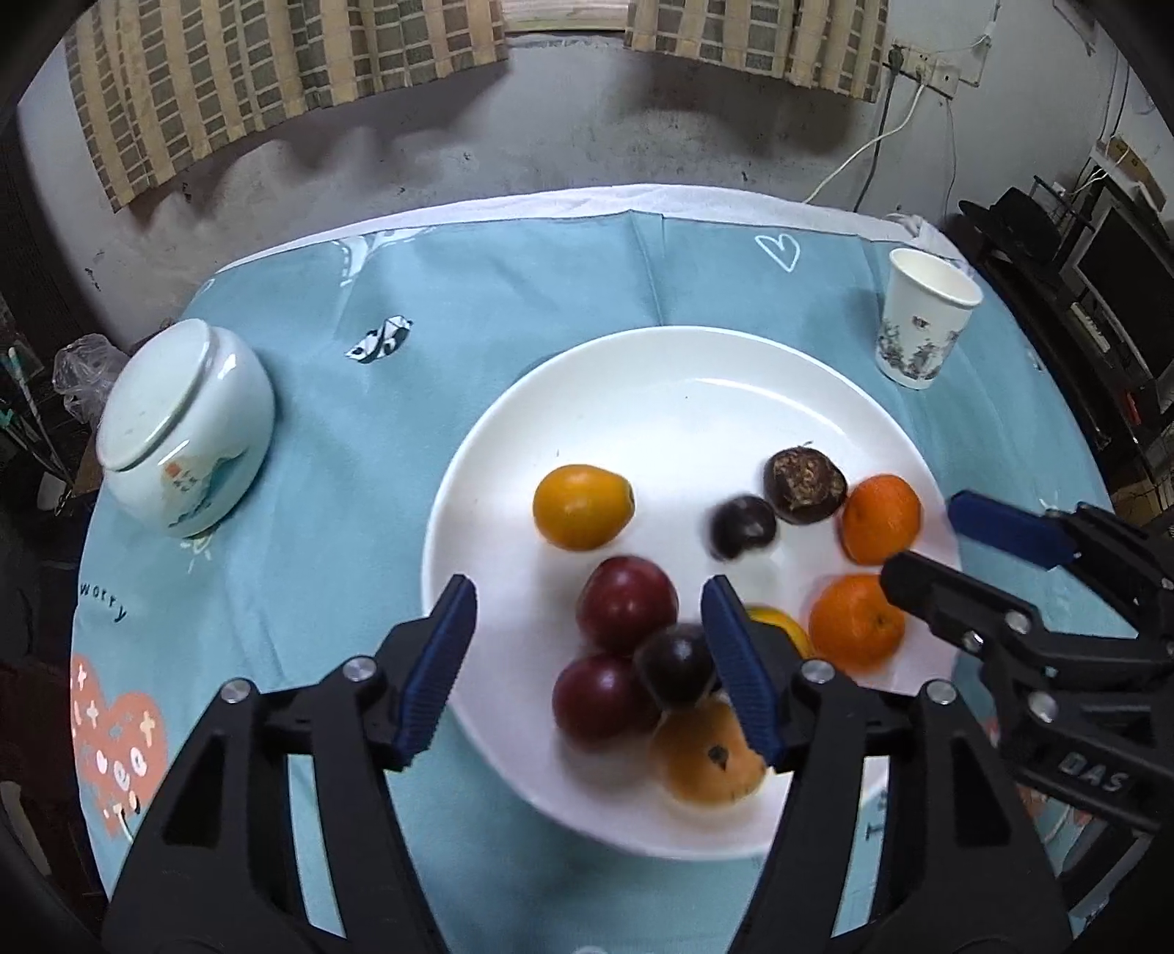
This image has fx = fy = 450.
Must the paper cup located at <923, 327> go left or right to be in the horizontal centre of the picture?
left

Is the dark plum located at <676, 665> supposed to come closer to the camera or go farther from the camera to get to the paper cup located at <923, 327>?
farther

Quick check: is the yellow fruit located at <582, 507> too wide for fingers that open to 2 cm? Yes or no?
Yes

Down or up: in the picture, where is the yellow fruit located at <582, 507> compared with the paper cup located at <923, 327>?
down

